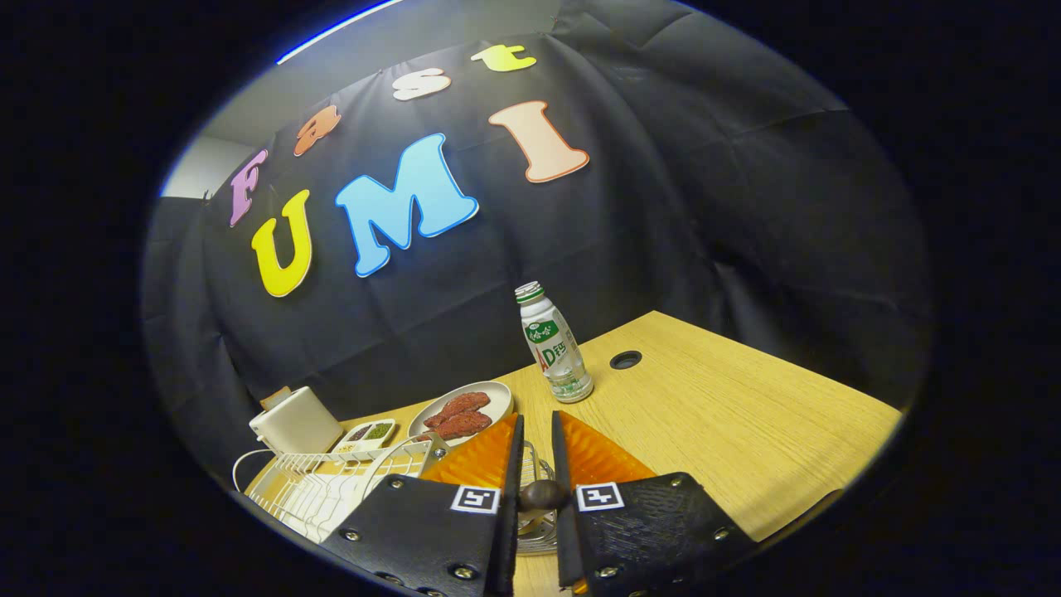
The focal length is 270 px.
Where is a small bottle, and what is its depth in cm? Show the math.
Pixel: (554, 343)
Endpoints: (532, 352), (572, 332)
Span in pixels = √((572 - 532)² + (352 - 332)²) = 45 px
Real span ≈ 5.9 cm
Depth = focal length × real span / span in pixels = 270 × 5.9 / 45 = 35.4 cm
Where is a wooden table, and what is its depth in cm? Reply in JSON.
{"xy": [747, 414], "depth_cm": 19.4}
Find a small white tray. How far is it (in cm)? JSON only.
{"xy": [369, 434], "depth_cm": 43.7}
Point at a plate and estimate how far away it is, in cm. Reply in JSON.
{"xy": [497, 396], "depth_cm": 45.5}
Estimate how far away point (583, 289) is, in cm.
60.4
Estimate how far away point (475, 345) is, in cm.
60.5
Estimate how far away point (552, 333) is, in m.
0.333
